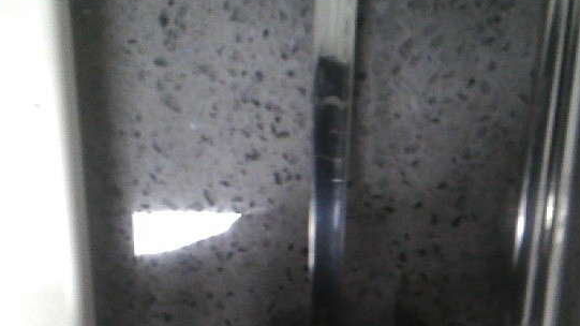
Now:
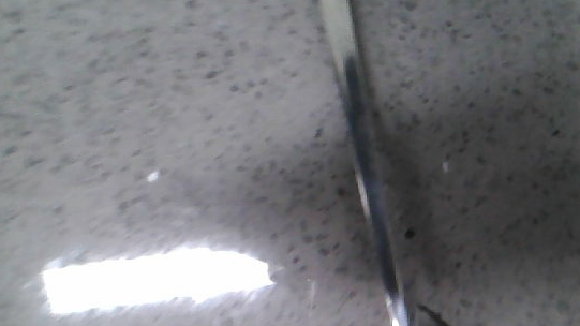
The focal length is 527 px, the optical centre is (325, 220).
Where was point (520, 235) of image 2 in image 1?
out of view
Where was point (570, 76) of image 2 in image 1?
out of view
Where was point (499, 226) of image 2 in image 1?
out of view
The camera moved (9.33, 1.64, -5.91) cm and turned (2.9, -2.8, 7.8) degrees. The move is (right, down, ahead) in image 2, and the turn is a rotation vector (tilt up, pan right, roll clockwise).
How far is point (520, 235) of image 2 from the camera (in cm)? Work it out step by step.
In image 1: out of view, so can't triangulate
Estimated depth ≈ 17.6 cm
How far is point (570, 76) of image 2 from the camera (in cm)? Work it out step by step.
In image 1: out of view, so can't triangulate
Estimated depth ≈ 16.7 cm
